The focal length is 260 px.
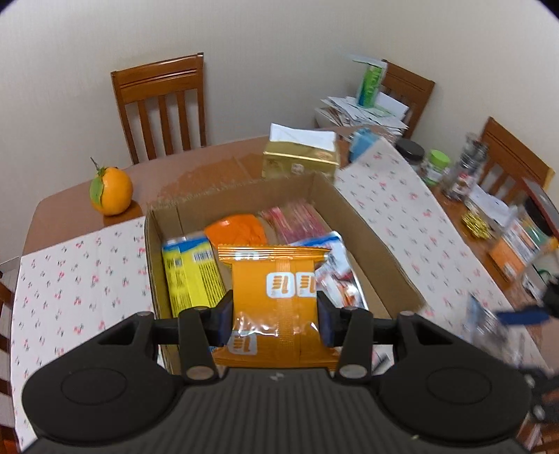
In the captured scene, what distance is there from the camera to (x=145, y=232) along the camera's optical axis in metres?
0.273

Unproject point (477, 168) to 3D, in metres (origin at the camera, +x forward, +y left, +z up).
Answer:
(0.415, -0.425, 0.140)

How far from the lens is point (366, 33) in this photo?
3.408 feet

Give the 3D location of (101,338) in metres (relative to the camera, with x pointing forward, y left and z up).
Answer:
(0.069, 0.060, -0.036)

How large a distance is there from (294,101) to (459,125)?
844 millimetres

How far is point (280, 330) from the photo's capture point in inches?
5.03

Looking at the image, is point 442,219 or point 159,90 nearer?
point 442,219

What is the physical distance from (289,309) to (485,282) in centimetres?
41.8

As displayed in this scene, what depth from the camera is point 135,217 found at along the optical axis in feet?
1.285

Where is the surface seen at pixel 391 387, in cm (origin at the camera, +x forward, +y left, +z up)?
(5.2, -2.8, -3.8)

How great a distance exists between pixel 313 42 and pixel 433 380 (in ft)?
4.521

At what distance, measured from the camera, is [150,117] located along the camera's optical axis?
3.056 ft

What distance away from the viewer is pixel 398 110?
1144 millimetres

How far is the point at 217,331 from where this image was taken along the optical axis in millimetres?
99

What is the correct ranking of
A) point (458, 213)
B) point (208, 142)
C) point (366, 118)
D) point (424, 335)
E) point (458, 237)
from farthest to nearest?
1. point (208, 142)
2. point (366, 118)
3. point (458, 213)
4. point (458, 237)
5. point (424, 335)

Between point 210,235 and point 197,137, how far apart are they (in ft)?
2.978

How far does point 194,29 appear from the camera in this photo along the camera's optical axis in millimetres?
773

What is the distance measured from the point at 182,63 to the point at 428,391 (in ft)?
3.718

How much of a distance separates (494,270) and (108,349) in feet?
1.813

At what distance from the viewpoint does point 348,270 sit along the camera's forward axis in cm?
30.7

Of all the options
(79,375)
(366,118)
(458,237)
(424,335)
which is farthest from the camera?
(366,118)

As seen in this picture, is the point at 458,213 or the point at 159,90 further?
the point at 159,90

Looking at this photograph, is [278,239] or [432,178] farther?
[432,178]
